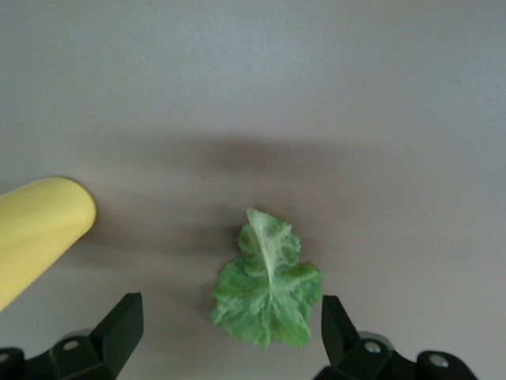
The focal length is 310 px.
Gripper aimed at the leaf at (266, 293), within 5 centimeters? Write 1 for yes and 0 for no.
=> 0
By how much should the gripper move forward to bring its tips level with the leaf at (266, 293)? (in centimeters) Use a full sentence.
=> Along the tool axis, the leaf at (266, 293) sits beyond the tool tip by 14.4 centimeters.
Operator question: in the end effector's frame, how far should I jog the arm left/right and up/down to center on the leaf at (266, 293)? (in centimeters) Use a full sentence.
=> The sideways and vertical offset from the gripper's axis to the leaf at (266, 293) is 2.3 centimeters to the right and 6.2 centimeters down.
